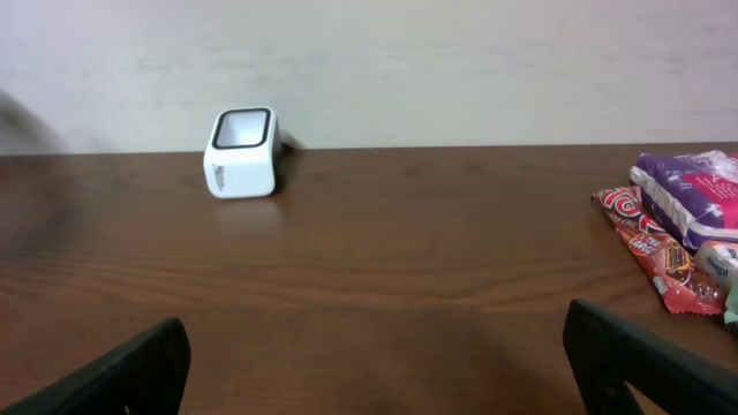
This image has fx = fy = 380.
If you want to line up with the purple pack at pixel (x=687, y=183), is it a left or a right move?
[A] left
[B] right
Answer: [B] right
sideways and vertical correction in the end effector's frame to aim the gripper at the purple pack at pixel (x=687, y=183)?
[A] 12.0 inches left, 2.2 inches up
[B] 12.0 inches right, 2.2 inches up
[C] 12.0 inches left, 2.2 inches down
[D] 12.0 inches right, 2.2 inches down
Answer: [D] 12.0 inches right, 2.2 inches down
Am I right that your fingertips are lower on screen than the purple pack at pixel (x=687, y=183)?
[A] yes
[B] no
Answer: [A] yes
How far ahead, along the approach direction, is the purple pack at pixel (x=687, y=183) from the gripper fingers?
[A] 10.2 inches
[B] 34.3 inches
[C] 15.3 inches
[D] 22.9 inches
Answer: [A] 10.2 inches
